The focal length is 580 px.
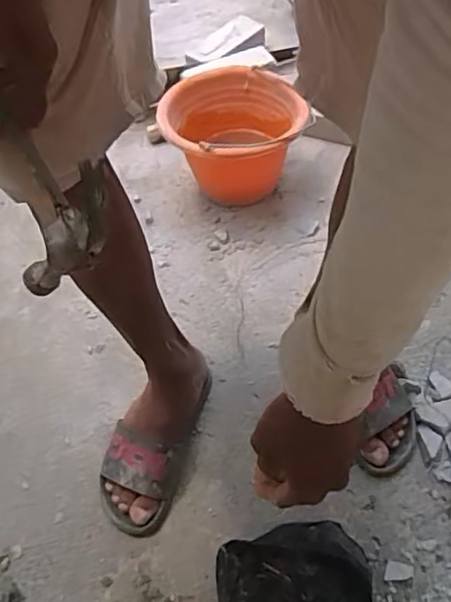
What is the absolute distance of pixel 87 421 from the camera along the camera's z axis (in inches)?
35.63

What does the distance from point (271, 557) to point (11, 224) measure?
2.646 ft

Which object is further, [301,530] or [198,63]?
[198,63]

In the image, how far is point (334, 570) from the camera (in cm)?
68.2

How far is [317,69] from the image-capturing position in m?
0.559

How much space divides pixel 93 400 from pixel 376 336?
656 millimetres

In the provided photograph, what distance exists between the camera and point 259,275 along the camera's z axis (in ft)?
3.387

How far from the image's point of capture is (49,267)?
457mm

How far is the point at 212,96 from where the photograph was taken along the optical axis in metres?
1.163

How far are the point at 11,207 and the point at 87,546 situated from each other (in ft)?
2.303

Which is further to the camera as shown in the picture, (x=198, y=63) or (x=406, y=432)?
(x=198, y=63)

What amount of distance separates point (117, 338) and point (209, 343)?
0.512 feet

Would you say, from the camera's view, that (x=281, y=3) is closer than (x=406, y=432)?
No

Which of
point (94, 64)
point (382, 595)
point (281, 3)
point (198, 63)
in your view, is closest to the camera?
point (94, 64)

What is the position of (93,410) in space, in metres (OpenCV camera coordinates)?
(-0.208, 0.174, 0.916)

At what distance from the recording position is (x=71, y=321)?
40.08 inches

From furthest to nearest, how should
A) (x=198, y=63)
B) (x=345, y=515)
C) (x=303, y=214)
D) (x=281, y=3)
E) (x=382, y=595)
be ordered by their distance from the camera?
(x=281, y=3) > (x=198, y=63) > (x=303, y=214) > (x=345, y=515) > (x=382, y=595)

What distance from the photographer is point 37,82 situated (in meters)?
0.443

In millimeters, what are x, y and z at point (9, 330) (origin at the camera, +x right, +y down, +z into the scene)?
(-377, 54, 1035)

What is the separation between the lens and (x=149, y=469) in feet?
2.544

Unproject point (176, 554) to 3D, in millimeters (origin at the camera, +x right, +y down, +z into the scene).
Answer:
(-66, 343, 761)

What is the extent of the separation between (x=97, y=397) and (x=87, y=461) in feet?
0.365
